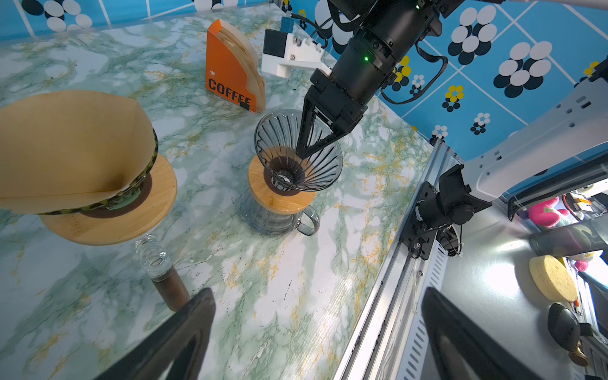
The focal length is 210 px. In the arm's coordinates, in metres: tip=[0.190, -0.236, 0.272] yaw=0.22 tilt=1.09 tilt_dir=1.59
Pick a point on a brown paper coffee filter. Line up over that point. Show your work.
Brown paper coffee filter: at (77, 139)
Where the gripper would land: (248, 318)
Offset right in the picture ≈ -0.175 m
Offset up in the picture ≈ 0.113 m
Picture right, in the arm's axes = (cos(yaw), sin(yaw)) = (cos(0.22), sin(0.22)) = (0.976, 0.218)
Picture up, in the arm's axes = (-sin(yaw), cos(yaw)) = (-0.218, 0.976)
Move = offset right * picture right + offset up * picture up = -0.175 * (0.976, 0.218) + 0.113 * (-0.218, 0.976) = (-0.195, 0.072) m
Goal = tip + move = (0.190, -0.236) + (-0.195, 0.072) = (-0.005, -0.164) m
Length of the move = sqrt((-0.195)^2 + 0.072^2) = 0.208 m
Lined up before moving (within 0.02 m)? 0.208 >= 0.02, so no
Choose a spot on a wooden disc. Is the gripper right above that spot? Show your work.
Wooden disc: at (85, 230)
Where the gripper would land: (248, 318)
Offset right in the picture ≈ -0.157 m
Offset up in the picture ≈ 0.057 m
Picture right, in the arm's axes = (cos(yaw), sin(yaw)) = (cos(0.22), sin(0.22)) = (0.976, 0.218)
Picture up, in the arm's axes = (-sin(yaw), cos(yaw)) = (-0.218, 0.976)
Move = offset right * picture right + offset up * picture up = -0.157 * (0.976, 0.218) + 0.057 * (-0.218, 0.976) = (-0.166, 0.021) m
Goal = tip + move = (0.190, -0.236) + (-0.166, 0.021) = (0.024, -0.215) m
Length of the move = sqrt((-0.166)^2 + 0.021^2) = 0.167 m
Lined up (within 0.02 m)? 0.167 >= 0.02, so no
